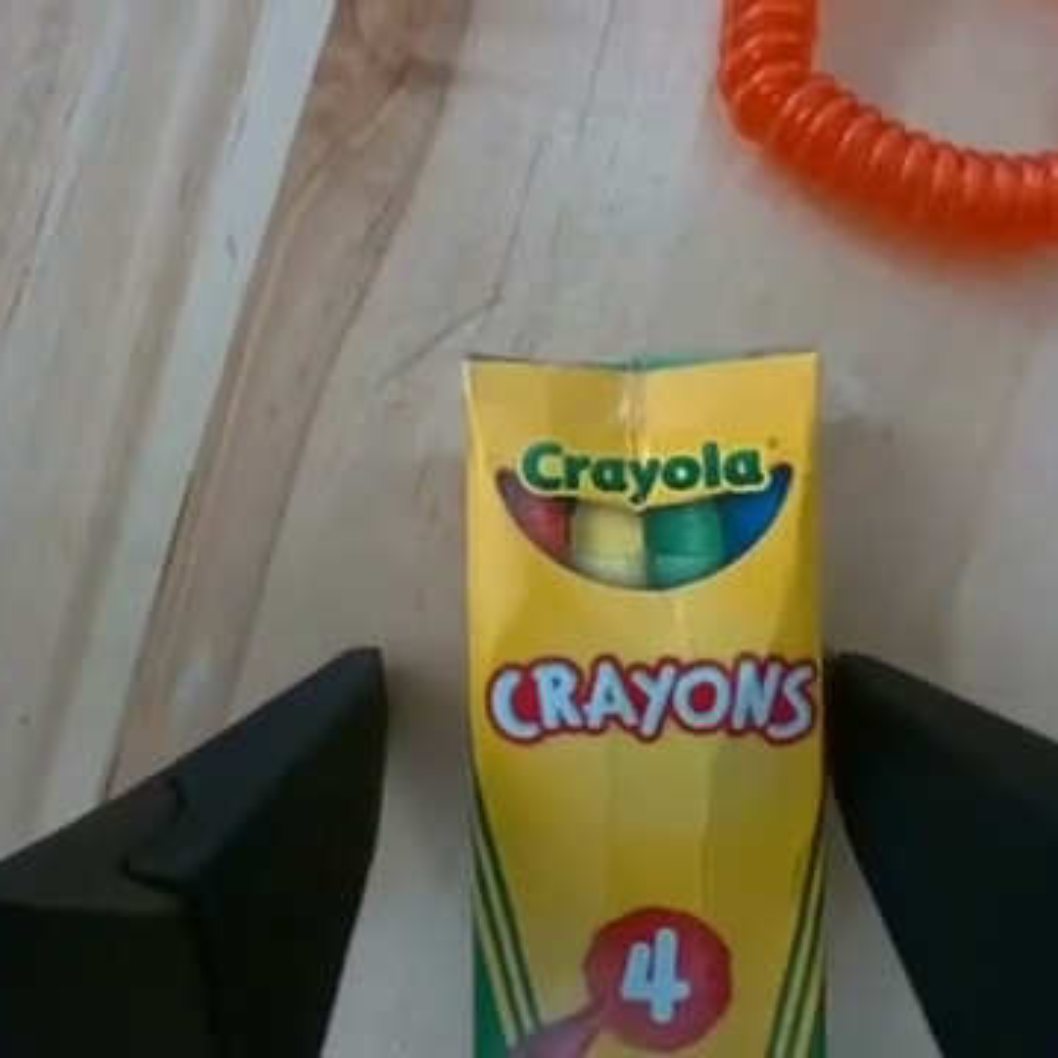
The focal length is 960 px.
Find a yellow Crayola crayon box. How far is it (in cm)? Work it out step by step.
Pixel: (639, 465)
Edges: (473, 709), (819, 704)
Size in pixels = sqrt((819 - 473)^2 + (709 - 704)^2) = 346 px
Physical size ≈ 3.0 cm
Depth = focal length * physical size / size in pixels = 960 * 3.0 / 346 = 8.3 cm
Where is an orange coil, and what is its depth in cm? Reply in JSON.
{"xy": [965, 195], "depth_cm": 9.3}
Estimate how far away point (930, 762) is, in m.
0.08
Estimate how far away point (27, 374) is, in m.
0.10
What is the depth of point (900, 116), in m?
0.10
